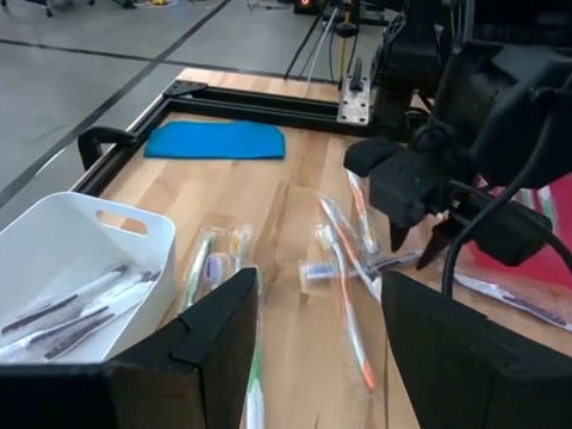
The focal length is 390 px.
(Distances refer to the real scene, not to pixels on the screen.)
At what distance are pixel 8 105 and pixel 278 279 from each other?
258.8 centimetres

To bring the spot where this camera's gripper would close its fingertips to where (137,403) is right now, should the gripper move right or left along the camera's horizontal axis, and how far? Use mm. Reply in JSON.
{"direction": "left", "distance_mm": 25}

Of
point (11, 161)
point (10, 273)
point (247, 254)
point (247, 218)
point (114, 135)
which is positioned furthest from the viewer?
point (11, 161)

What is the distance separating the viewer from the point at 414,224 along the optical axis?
0.988 feet

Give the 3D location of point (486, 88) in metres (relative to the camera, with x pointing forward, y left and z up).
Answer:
(0.241, -0.126, 0.079)

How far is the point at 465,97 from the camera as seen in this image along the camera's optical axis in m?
0.265

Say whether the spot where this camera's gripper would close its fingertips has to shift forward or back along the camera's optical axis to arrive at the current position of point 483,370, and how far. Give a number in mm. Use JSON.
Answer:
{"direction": "back", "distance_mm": 48}

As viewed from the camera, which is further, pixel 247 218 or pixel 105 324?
pixel 247 218

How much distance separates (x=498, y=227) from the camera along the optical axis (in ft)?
0.973

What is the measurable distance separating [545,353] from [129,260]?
1.278 ft

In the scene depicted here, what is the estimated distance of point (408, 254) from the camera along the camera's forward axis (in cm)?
42.6

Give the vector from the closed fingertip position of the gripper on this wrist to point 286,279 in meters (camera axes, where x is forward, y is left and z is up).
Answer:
(0.290, 0.010, -0.047)

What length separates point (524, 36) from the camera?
0.251 m

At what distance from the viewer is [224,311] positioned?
7.8 centimetres

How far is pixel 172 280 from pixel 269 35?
342.0 cm

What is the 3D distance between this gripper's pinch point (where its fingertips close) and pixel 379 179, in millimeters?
214

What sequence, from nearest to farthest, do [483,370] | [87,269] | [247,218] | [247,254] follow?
1. [483,370]
2. [87,269]
3. [247,254]
4. [247,218]

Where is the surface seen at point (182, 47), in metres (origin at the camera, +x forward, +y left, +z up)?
(3.069, 0.821, 1.332)

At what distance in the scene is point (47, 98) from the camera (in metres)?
2.360

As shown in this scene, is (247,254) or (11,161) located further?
(11,161)

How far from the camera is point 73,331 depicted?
33.1 centimetres

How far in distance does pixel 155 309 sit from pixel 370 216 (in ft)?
0.877

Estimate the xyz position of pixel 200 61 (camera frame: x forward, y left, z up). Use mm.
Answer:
(2883, 637, 1143)

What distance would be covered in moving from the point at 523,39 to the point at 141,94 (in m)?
2.546

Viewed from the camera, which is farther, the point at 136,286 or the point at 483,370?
the point at 136,286

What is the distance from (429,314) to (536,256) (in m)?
0.394

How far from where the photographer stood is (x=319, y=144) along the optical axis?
59.5 cm
